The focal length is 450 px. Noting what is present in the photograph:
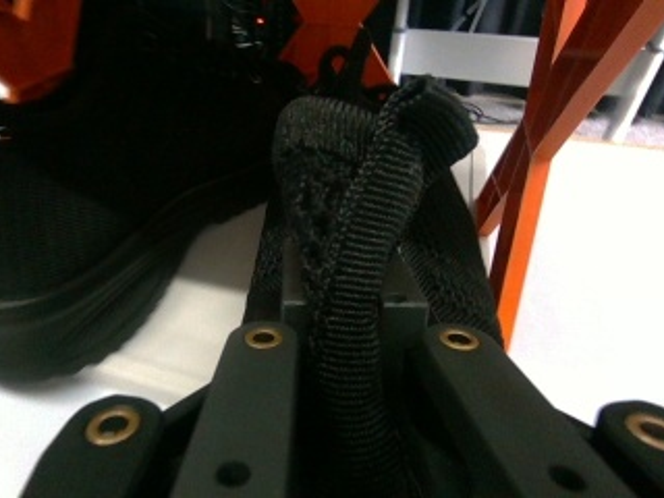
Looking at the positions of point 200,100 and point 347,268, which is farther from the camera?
point 200,100

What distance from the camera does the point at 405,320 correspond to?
0.082 metres

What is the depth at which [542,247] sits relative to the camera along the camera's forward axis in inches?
10.66

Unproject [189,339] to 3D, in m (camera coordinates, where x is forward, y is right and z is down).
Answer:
(0.192, -0.062, 0.039)

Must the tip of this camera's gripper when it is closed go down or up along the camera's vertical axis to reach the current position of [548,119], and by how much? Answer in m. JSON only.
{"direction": "up", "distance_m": 0.050}

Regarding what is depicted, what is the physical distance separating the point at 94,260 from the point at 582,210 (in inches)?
11.34

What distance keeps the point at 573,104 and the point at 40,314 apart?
0.185 metres

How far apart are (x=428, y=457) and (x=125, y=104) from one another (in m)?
0.179

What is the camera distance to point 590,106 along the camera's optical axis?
13.6 cm

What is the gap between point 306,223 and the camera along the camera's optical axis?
0.302 ft

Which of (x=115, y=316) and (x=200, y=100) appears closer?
(x=115, y=316)

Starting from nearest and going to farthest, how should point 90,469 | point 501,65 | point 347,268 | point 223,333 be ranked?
1. point 90,469
2. point 347,268
3. point 223,333
4. point 501,65

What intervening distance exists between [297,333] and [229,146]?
174mm

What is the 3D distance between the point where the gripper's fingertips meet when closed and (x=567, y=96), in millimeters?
93

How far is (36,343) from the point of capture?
0.151 meters

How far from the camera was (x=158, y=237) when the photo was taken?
19.8 centimetres

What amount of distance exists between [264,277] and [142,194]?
0.326 ft

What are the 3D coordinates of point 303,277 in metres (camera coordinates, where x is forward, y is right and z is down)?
(0.088, -0.006, 0.005)

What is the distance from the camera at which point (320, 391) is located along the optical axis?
3.13 inches

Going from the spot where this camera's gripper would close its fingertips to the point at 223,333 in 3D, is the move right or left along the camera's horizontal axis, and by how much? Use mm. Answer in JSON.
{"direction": "left", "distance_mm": 46}

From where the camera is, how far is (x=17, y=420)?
0.541 feet

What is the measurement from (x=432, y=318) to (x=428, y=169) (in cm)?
3.3

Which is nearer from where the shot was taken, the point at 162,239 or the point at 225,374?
the point at 225,374

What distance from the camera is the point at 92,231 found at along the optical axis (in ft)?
0.548

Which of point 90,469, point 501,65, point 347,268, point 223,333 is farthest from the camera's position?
point 501,65

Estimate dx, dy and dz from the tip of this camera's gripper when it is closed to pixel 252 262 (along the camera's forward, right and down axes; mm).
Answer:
(120, -40, 1)

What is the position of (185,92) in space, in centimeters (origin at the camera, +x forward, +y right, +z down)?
(21.1, -7.0, -7.5)
